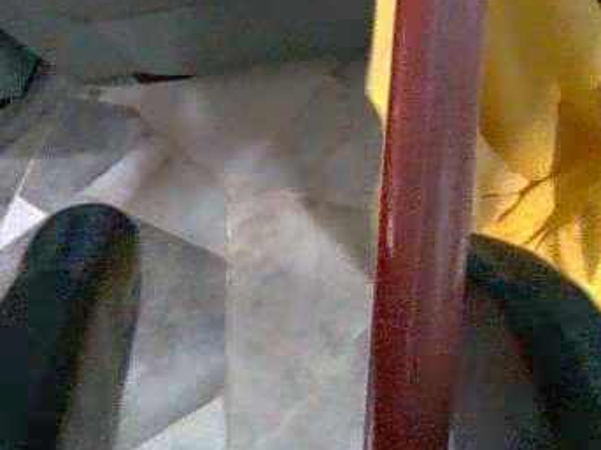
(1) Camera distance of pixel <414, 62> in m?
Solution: roughly 0.082 m
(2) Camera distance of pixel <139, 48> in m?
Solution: roughly 1.052 m
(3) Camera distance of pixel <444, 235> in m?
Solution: roughly 0.080 m
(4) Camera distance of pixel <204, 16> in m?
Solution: roughly 0.959 m
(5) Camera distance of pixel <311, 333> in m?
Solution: roughly 0.887 m
